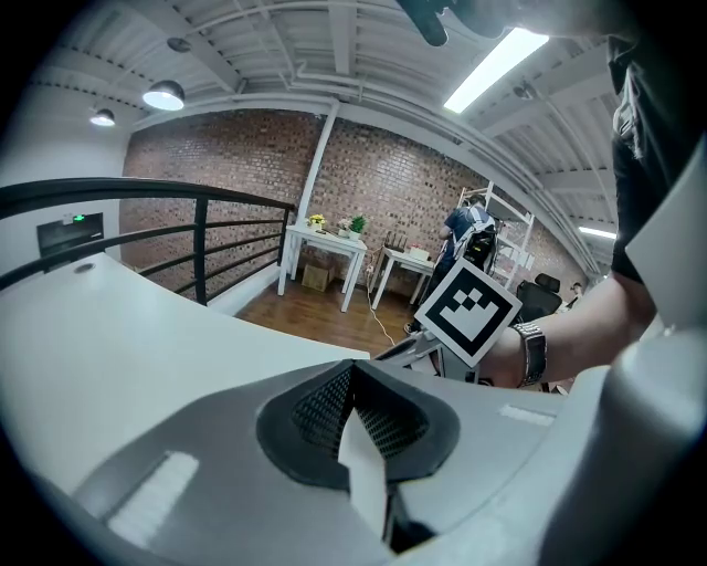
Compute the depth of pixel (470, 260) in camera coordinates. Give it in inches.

approximately 53.9 in

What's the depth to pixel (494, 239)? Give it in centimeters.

approximately 117.4 cm

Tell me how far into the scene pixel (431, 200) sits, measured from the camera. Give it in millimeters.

approximately 2275 mm

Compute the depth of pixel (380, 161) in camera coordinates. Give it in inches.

approximately 82.8 in

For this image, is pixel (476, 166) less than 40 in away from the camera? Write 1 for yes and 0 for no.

0

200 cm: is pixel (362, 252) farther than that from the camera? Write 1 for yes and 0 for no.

0

